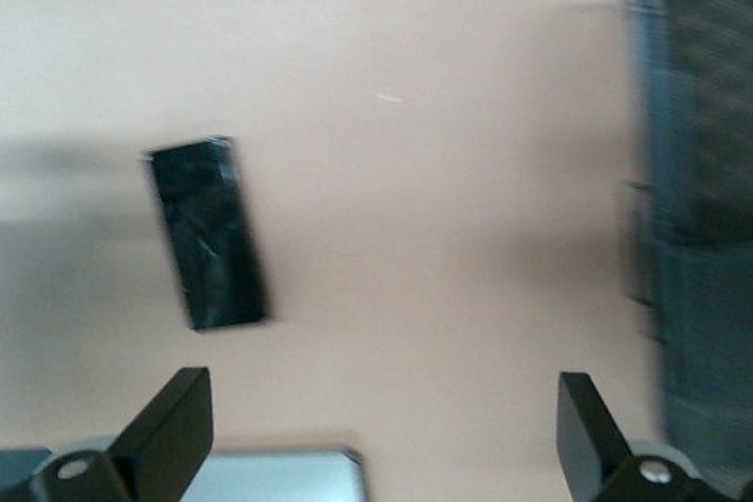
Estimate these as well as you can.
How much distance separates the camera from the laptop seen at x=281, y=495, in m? 0.516
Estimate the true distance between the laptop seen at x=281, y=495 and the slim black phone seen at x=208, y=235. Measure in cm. 24.0
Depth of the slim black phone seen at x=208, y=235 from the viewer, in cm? 48.5
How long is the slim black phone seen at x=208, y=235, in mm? 156
